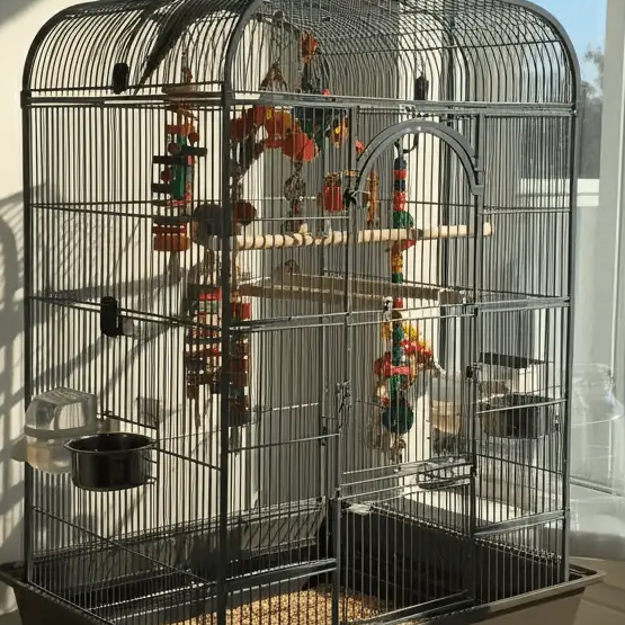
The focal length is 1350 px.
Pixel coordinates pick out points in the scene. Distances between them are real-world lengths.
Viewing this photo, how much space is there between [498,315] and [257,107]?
63cm

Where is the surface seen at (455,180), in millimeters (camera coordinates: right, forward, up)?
(297, 2821, 274)

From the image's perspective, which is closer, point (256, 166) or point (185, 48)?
point (185, 48)

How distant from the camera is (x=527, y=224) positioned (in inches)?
102

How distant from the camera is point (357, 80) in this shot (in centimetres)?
277

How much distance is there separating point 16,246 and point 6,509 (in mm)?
511

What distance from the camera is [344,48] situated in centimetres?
274

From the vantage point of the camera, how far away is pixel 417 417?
2.96 m

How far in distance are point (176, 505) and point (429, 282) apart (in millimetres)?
726

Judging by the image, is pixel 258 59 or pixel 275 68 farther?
pixel 258 59

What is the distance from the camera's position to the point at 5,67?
2533 millimetres

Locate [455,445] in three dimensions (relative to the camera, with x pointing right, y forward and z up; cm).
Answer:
(26, 245, -24)

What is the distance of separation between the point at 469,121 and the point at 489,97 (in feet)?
0.45

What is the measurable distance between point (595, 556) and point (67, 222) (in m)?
1.23

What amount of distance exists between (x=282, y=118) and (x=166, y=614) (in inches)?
35.9

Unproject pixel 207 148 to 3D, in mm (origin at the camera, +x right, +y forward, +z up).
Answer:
(-205, 2646, 322)

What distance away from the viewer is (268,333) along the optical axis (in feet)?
9.29

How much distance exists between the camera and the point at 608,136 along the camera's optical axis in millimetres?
2768

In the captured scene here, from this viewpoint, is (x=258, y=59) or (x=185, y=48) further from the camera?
(x=258, y=59)

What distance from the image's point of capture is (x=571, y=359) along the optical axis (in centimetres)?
249

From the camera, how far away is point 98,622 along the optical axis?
7.36ft
